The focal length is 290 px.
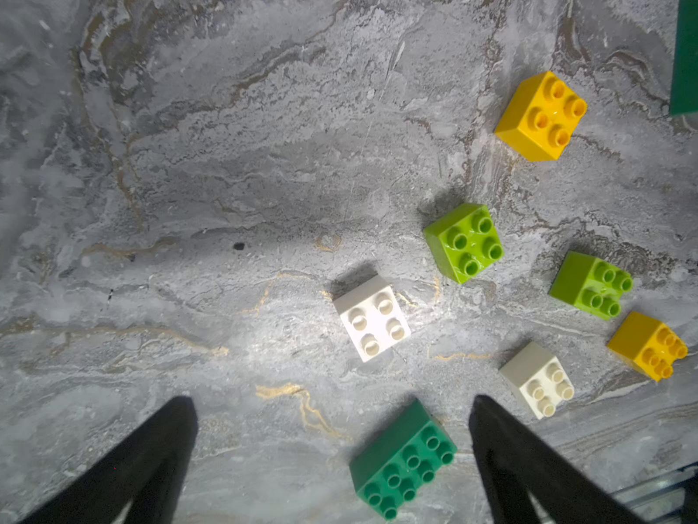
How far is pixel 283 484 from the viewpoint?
7.76 inches

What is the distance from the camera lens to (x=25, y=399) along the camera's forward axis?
0.492 ft

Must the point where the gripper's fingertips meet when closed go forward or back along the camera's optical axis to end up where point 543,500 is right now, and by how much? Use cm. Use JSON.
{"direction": "back", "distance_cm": 2.7}

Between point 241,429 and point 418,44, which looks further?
point 241,429

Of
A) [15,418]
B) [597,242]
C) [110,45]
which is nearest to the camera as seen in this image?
[110,45]

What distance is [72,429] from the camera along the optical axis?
15.9 centimetres

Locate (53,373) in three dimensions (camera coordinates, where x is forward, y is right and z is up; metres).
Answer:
(0.150, -0.158, -0.055)

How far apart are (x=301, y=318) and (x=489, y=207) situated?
132 mm

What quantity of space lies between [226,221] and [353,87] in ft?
0.312

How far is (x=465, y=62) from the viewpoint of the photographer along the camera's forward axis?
16.4 centimetres

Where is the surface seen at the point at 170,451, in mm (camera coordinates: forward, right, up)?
(84, -51, -51)

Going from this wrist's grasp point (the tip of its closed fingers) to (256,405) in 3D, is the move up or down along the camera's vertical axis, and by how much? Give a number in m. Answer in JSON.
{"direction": "down", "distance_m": 0.035}

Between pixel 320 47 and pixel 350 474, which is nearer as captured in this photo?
pixel 320 47

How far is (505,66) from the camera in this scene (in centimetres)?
17.0

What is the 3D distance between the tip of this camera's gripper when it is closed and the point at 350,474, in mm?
134

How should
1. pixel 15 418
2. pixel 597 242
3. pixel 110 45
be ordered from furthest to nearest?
1. pixel 597 242
2. pixel 15 418
3. pixel 110 45

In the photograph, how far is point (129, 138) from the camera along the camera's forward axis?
0.446 ft

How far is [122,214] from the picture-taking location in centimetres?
14.2

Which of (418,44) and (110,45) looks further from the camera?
(418,44)

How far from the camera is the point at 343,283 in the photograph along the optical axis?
0.177 metres

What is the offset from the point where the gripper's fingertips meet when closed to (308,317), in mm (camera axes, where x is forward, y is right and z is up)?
(79, -20, 17)

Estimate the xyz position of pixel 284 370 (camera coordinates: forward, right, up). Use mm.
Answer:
(180, -40, -62)

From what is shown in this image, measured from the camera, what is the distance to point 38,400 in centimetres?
15.2

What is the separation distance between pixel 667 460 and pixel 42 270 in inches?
18.82

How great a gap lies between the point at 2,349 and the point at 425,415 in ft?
0.777

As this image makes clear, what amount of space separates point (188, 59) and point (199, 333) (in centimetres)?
13.2

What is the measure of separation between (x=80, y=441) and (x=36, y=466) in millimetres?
26
